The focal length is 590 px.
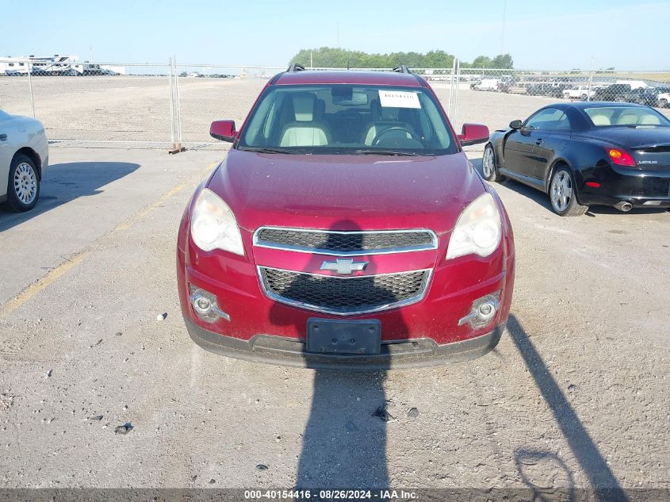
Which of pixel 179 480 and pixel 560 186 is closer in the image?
pixel 179 480

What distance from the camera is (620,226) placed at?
24.1 ft

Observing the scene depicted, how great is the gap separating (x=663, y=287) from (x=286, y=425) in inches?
149

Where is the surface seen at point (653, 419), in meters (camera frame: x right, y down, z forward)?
(1.71, 0.91, 3.14)

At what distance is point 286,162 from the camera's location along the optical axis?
3.96 meters

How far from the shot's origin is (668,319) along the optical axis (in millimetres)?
4473

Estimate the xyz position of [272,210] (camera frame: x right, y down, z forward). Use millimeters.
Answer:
(-339, -219, 3174)

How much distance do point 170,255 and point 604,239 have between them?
4.82 meters

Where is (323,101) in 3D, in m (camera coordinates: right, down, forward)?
(-0.10, -1.22, 4.79)

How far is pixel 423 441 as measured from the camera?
2.96 meters

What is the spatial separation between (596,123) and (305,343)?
636 cm

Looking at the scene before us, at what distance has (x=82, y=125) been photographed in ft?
64.2

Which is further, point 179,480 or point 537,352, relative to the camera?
point 537,352

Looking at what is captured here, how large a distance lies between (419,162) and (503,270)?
1.11 m

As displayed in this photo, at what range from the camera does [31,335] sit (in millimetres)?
4035

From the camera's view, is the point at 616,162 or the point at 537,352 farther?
the point at 616,162

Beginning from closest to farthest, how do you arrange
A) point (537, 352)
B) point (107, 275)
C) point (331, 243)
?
point (331, 243) → point (537, 352) → point (107, 275)

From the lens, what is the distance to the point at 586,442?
294 cm

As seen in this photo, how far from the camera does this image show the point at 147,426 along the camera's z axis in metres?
3.04

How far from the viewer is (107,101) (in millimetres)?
28594

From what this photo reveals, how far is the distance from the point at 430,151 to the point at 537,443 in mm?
2224

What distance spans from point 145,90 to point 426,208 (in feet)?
134

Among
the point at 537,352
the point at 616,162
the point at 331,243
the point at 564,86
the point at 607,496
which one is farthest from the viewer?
the point at 564,86
